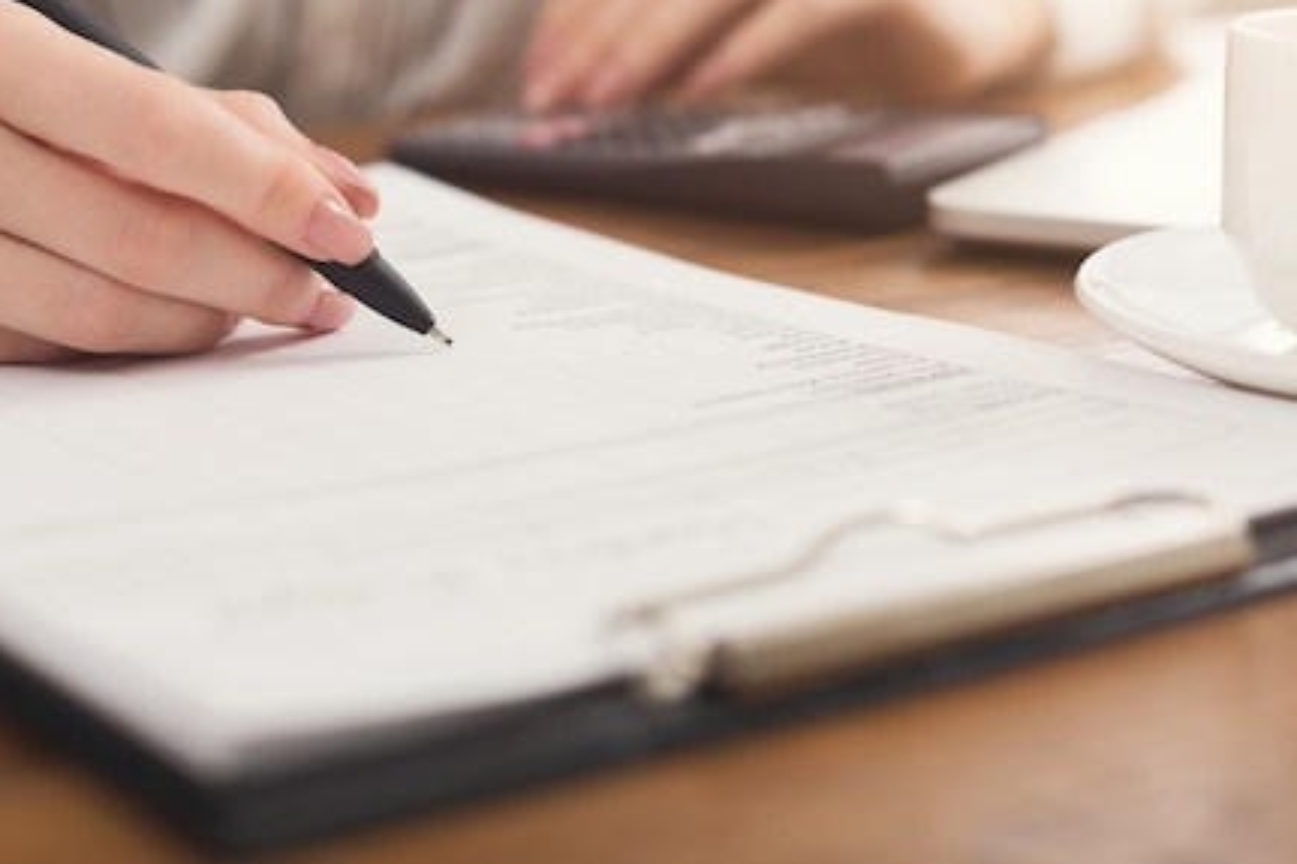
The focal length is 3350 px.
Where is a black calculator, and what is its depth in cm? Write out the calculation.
Location: (726, 158)
Endpoints: (389, 152), (1033, 139)
Span in pixels = sqrt((1033 - 389)**2 + (152 - 139)**2) = 644 px
True span ~ 16.6 cm
Distance = focal length * true span / span in pixels = 3350 * 16.6 / 644 = 86.4 cm
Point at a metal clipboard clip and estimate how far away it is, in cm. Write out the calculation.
Location: (931, 618)
Endpoints: (642, 672), (1244, 528)
Span in pixels = sqrt((1244 - 642)**2 + (672 - 528)**2) = 619 px
True span ~ 9.4 cm
Distance = focal length * true span / span in pixels = 3350 * 9.4 / 619 = 50.9 cm
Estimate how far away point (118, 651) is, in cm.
48.9
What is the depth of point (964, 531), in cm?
53.2
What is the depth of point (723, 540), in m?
0.534
